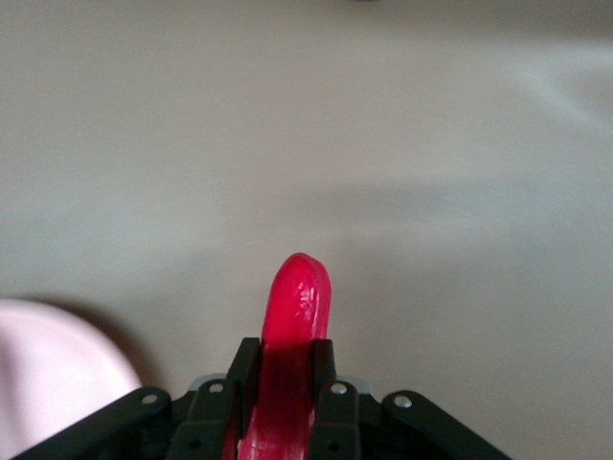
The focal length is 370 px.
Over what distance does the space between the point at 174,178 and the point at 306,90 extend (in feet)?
0.42

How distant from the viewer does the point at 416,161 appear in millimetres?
316

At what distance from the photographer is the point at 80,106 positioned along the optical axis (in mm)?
288

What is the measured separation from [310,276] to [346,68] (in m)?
0.22

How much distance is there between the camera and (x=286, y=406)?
147 mm

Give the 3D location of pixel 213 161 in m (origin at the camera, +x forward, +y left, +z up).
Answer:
(0.299, 0.078, 0.059)

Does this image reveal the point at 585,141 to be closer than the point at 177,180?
No

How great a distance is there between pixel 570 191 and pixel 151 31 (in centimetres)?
38.2

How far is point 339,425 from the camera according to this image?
0.302 ft

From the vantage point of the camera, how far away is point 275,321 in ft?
0.50

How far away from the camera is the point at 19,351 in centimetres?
28.0

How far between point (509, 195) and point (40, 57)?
1.311ft

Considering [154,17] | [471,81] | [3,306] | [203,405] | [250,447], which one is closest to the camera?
[203,405]

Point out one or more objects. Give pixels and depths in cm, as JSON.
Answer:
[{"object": "chili", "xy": [298, 305], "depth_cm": 15.3}]

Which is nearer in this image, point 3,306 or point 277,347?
point 277,347

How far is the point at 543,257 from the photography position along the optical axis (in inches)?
12.98

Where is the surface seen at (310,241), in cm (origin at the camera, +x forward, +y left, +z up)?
(30.9, -0.1, -0.6)

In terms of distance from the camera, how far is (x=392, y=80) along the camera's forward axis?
0.31 metres
